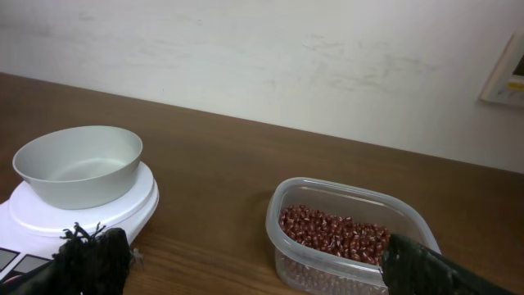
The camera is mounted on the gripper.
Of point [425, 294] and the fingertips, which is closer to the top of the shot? the fingertips
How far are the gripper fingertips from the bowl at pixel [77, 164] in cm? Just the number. 33.1
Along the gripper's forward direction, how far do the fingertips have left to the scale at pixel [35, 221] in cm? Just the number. 13.4
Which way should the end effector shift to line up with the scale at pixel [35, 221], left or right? left
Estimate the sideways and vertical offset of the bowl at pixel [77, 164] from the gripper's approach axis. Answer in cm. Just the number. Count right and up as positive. -23.2, -8.7
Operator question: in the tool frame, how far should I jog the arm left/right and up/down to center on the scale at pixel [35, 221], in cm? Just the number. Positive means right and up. -22.4, -10.5
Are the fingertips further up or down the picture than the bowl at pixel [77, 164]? down
